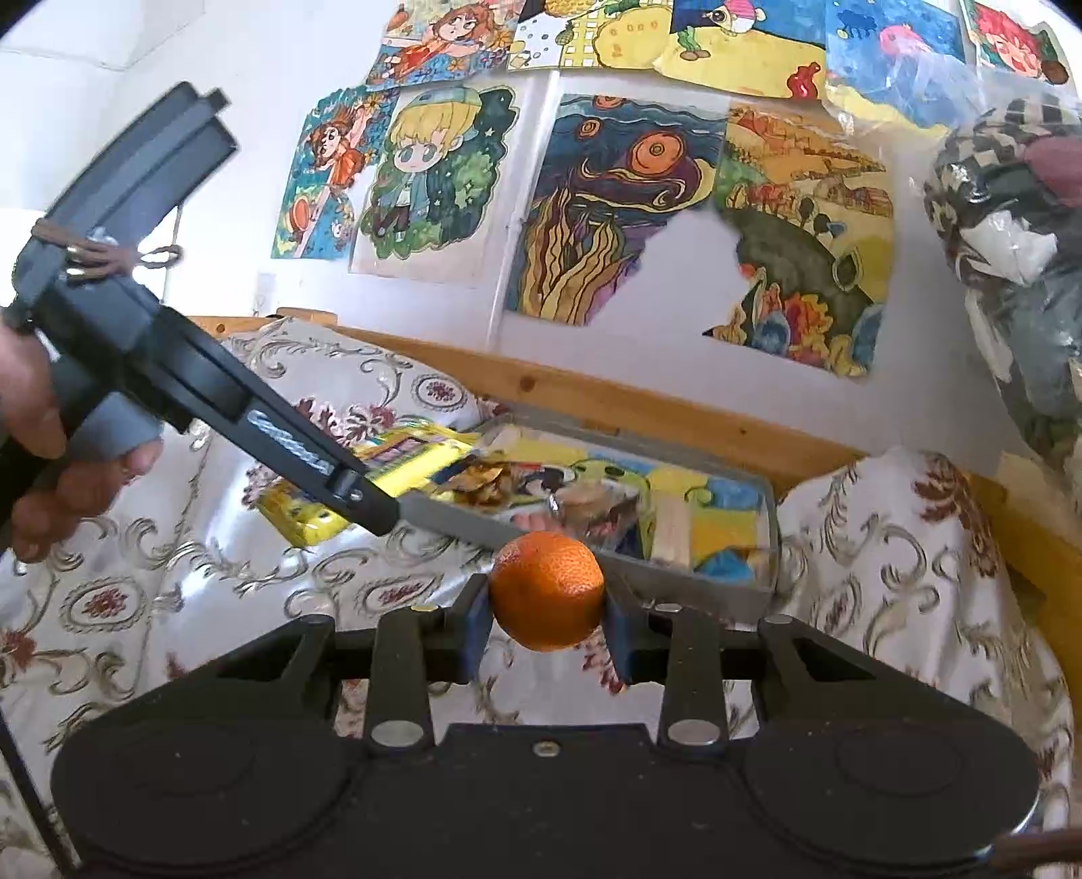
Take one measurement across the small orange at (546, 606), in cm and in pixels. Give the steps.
Physical size ≈ 3.3 cm
Edges: (546, 531), (546, 650)
Apparent size = 650 − 531 = 119 px
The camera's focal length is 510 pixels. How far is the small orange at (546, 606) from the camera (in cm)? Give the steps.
Distance = focal length × physical size / apparent size = 510 × 3.3 / 119 = 14.1 cm
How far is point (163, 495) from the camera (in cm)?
38.5
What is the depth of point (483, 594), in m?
0.127
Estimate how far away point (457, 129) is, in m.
0.691
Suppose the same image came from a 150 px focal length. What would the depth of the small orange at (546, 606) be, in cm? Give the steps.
Distance = focal length × physical size / apparent size = 150 × 3.3 / 119 = 4.2 cm
